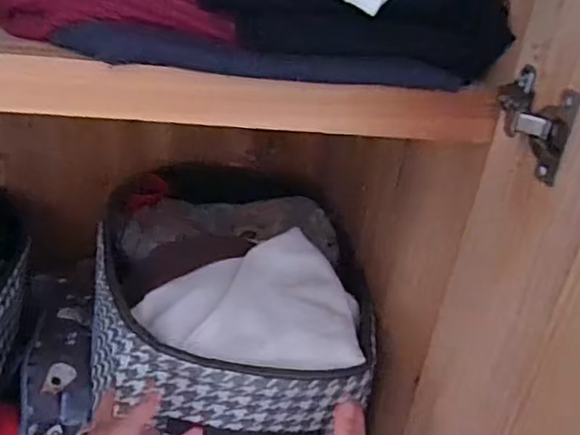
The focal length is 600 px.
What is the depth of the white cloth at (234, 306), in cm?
64.1
